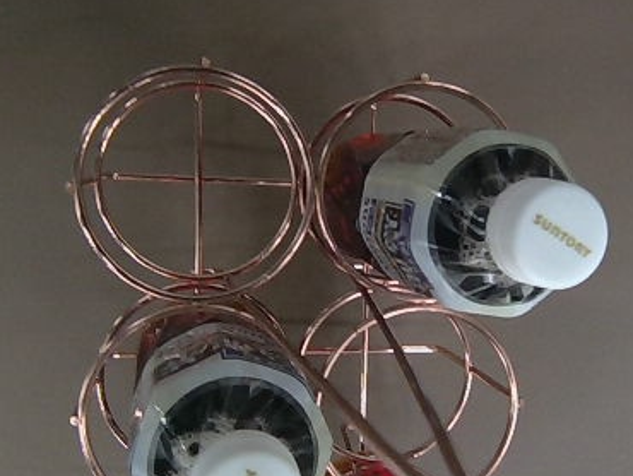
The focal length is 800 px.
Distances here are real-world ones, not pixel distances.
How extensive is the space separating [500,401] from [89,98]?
0.951 feet

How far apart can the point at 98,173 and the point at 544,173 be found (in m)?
0.258

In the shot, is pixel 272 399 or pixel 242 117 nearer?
pixel 272 399

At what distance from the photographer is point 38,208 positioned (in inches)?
17.70

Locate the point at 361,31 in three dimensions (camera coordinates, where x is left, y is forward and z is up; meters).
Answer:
(-0.026, 0.449, 0.115)

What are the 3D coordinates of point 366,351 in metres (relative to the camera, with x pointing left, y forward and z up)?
(-0.029, 0.459, -0.066)

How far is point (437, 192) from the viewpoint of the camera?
0.859 feet

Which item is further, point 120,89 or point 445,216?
point 120,89

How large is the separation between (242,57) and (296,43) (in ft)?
0.102

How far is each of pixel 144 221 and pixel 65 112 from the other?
0.071m

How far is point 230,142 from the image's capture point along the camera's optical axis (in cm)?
45.1

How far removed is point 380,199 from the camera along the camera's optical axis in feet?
0.984

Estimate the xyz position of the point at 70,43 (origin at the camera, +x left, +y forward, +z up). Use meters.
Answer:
(0.130, 0.444, 0.103)

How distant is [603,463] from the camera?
0.472 m

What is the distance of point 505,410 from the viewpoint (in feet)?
1.535

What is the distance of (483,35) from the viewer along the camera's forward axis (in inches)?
17.78

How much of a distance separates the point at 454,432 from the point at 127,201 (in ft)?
0.757

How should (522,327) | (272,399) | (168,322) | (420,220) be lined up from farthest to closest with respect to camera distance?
1. (522,327)
2. (168,322)
3. (420,220)
4. (272,399)

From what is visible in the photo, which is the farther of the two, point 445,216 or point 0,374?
point 0,374

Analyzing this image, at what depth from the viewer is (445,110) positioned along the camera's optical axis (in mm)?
454

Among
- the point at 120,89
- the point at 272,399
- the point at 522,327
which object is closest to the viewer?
the point at 272,399

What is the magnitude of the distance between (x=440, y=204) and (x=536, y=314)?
0.758 ft

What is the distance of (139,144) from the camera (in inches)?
17.70
